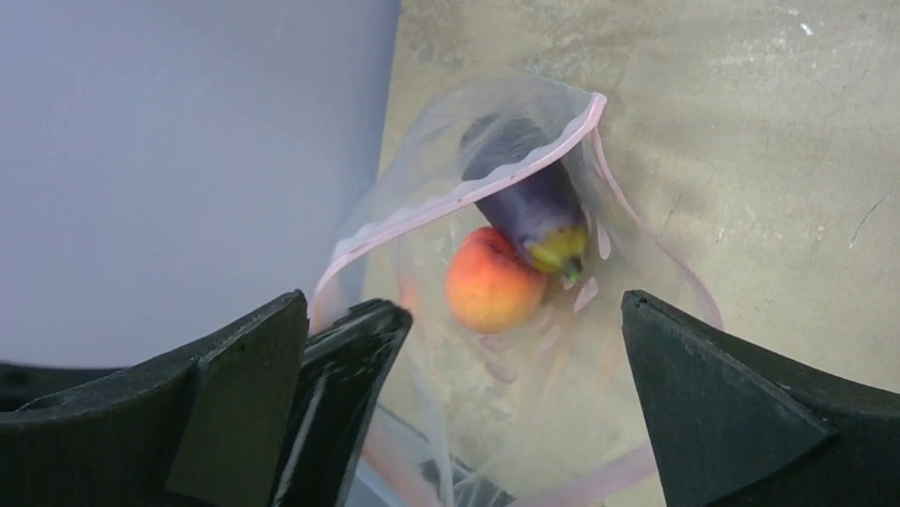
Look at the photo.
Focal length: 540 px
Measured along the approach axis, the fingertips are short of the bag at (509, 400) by 0.123 m.
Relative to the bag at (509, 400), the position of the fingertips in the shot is higher.
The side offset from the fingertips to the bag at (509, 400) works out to 0.036 m right.
